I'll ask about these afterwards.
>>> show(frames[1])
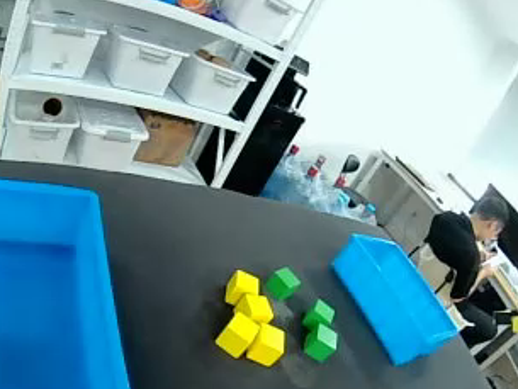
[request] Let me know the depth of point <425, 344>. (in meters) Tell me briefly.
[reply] Point <425, 344> sits about 0.5 m away.
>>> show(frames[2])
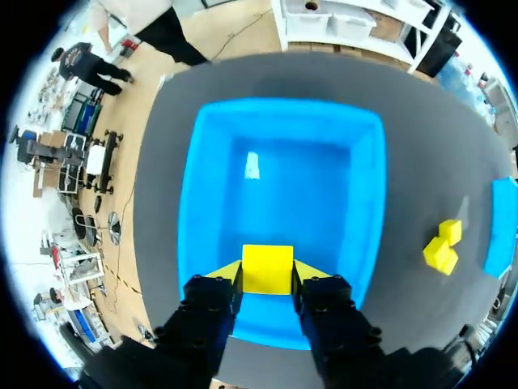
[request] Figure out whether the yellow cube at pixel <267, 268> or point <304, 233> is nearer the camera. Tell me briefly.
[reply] It's the yellow cube at pixel <267, 268>.
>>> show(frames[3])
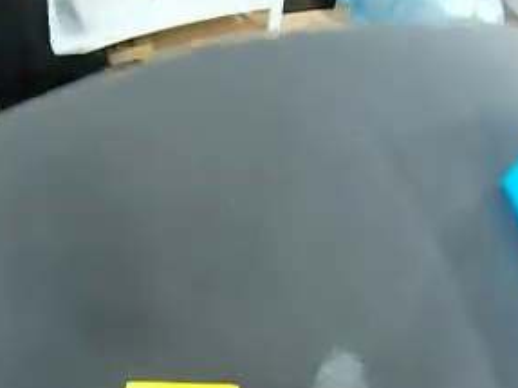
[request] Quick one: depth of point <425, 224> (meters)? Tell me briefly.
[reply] About 0.2 m.
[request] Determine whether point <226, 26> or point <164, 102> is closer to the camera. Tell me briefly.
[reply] Should be point <164, 102>.
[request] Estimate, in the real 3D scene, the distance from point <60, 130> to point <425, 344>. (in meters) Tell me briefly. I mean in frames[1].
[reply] Around 1.4 m, point to point.
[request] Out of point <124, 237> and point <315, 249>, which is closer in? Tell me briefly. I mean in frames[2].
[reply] I'd say point <315, 249>.
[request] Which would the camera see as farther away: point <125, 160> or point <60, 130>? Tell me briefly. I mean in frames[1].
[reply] Point <125, 160> is deeper.
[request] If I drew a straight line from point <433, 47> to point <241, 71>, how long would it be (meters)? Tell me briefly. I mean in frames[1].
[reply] It's about 1.9 m.
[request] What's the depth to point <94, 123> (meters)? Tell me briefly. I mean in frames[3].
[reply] Maybe 0.2 m.
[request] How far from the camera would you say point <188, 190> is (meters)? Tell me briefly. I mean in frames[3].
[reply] Approximately 0.2 m.
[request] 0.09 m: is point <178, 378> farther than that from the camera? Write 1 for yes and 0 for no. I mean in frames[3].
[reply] 1
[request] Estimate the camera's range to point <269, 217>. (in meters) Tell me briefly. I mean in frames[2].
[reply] Looks like 0.2 m.
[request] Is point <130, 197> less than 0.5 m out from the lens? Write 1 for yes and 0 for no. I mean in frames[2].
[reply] 0
